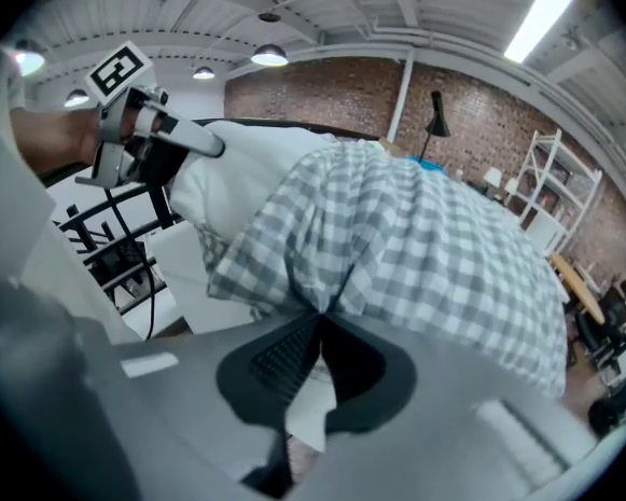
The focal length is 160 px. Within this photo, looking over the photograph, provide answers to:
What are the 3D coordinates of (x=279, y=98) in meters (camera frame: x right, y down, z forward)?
(-0.858, -3.610, 2.913)

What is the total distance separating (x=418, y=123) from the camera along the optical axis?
5.802ft

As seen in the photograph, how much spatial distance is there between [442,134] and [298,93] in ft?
11.922

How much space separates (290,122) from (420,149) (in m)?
2.295

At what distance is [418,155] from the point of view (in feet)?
6.654

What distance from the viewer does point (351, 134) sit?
147.4cm

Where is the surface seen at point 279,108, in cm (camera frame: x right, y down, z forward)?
(-85.9, -341.1, 305.7)

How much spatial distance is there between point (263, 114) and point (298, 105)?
51.37 inches

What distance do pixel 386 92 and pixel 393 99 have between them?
189mm

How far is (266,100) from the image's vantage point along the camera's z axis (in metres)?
3.131

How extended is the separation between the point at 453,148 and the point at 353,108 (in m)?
1.813

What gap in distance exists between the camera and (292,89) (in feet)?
8.609

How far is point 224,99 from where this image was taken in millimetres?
3958

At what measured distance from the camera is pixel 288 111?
9.777 feet

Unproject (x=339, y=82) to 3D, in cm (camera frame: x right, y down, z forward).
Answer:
(46.4, -306.4, 205.4)

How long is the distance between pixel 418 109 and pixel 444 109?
402mm

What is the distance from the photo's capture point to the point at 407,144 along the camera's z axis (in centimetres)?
204.6

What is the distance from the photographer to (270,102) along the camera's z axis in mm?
3102
